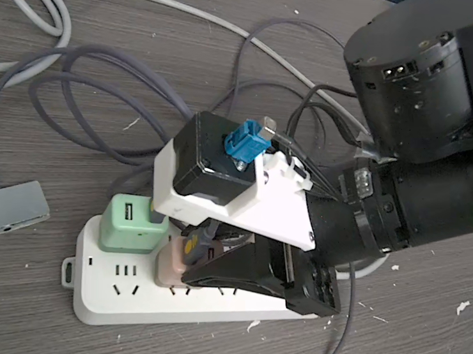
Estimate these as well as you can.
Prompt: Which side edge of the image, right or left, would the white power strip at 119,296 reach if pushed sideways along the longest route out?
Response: right

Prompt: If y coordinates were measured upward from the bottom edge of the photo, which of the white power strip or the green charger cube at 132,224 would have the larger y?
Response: the green charger cube

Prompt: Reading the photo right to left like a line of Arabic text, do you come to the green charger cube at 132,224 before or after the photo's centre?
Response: after

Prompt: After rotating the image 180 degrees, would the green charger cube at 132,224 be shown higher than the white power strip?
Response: no

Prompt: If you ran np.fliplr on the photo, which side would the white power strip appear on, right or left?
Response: right

